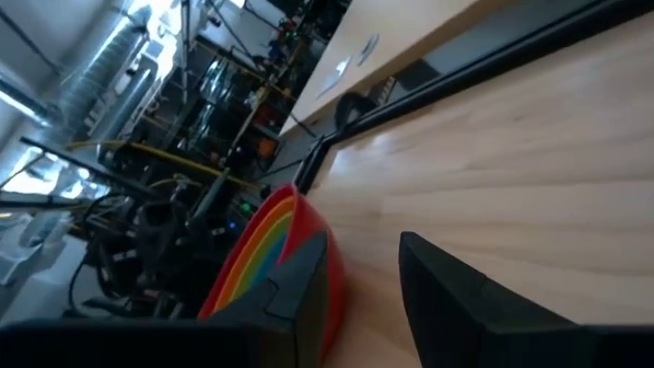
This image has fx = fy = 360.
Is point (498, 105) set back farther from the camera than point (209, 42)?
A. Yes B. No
B
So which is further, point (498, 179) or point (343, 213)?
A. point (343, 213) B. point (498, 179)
A
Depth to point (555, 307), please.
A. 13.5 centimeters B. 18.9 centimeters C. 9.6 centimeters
B
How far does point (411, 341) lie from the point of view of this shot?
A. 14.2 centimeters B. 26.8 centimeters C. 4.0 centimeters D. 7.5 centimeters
B
